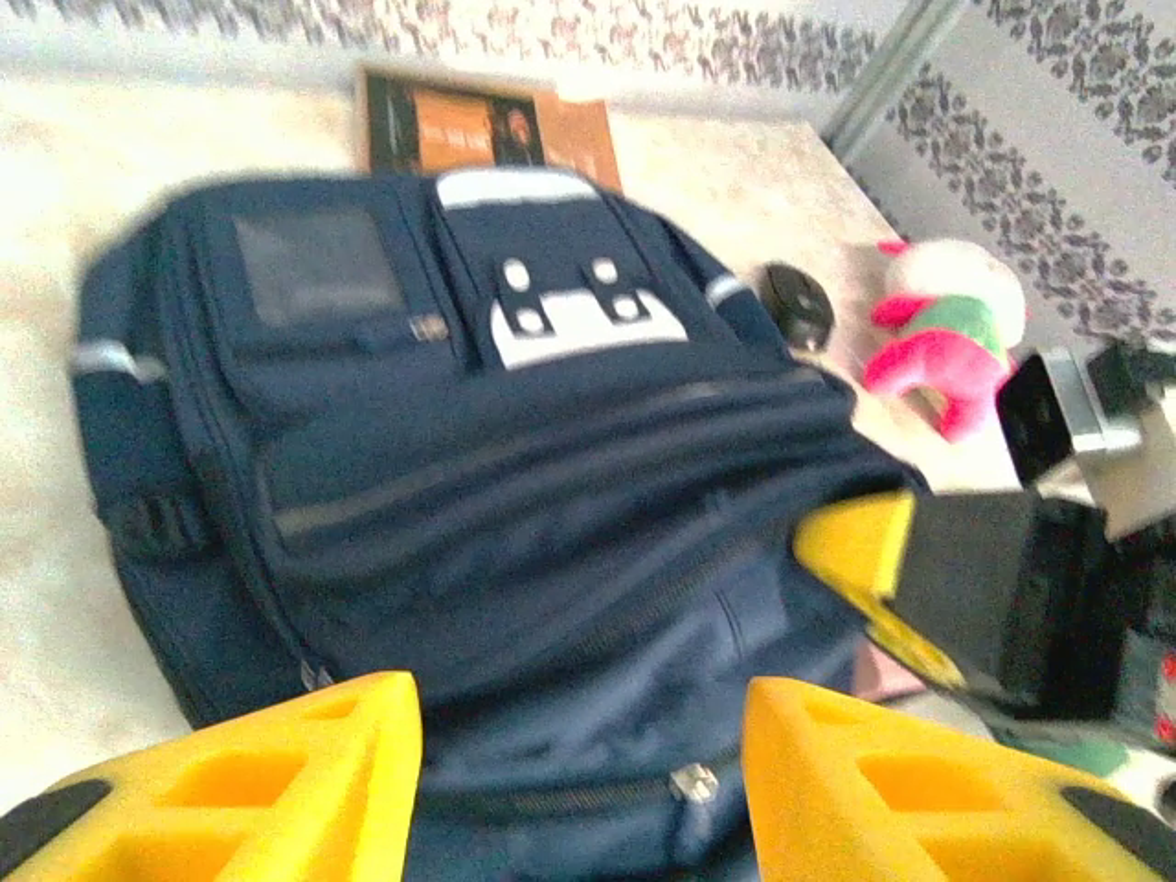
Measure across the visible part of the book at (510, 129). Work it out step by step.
Physical span ≈ 21.5 cm
Edges: (360, 118), (611, 137)
Span in the image = √((611 - 360)² + (137 - 118)²) = 252 px
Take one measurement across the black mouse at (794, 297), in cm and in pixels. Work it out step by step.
Physical span ≈ 8.3 cm
Edges: (773, 263), (824, 346)
Span in the image = √((824 - 773)² + (346 - 263)²) = 97 px
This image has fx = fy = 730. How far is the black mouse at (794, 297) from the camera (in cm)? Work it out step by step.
Depth = focal length · physical span / span in the image = 730 · 8.3 / 97 = 62.5 cm
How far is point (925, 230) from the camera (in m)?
0.808
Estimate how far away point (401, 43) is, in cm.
56.6
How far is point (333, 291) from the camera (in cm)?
37.9
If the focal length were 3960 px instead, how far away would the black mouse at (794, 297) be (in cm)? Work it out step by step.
Depth = focal length · physical span / span in the image = 3960 · 8.3 / 97 = 338.8 cm
